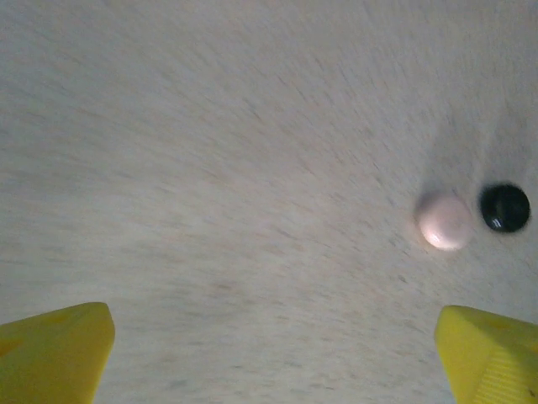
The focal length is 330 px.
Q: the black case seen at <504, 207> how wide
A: 4.4 centimeters
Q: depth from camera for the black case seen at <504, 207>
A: 29.5 centimeters
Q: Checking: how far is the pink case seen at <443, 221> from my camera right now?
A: 27.3 centimeters
